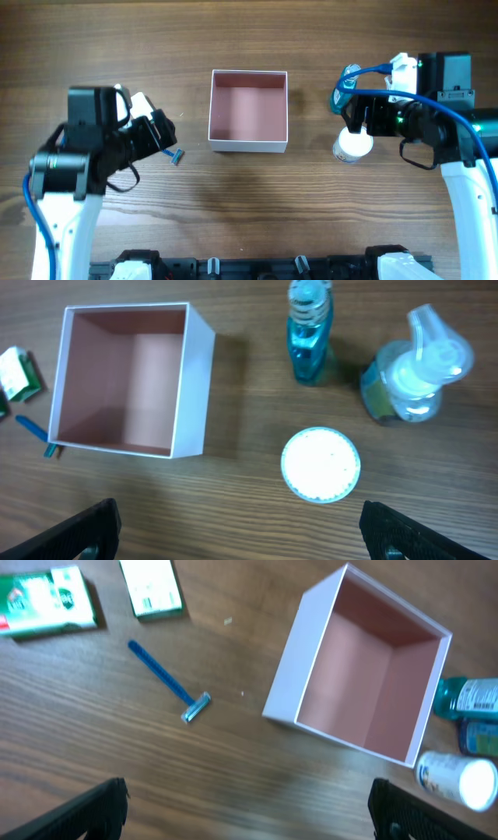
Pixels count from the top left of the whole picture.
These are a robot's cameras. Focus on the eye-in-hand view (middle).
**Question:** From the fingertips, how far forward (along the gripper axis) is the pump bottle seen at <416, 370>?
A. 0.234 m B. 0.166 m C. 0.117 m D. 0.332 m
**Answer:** C. 0.117 m

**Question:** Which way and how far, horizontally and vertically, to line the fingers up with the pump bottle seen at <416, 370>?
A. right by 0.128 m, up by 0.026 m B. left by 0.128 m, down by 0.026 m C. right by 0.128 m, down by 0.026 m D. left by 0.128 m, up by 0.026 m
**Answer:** A. right by 0.128 m, up by 0.026 m

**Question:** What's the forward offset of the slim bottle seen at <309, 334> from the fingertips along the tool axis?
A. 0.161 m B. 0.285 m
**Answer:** A. 0.161 m

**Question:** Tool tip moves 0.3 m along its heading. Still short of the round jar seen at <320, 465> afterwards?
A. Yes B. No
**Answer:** B. No

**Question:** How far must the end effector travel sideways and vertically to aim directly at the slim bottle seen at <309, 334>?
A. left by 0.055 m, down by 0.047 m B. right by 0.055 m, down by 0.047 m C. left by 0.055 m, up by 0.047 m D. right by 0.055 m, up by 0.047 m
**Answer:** D. right by 0.055 m, up by 0.047 m

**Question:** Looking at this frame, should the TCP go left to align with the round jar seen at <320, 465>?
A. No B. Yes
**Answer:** A. No

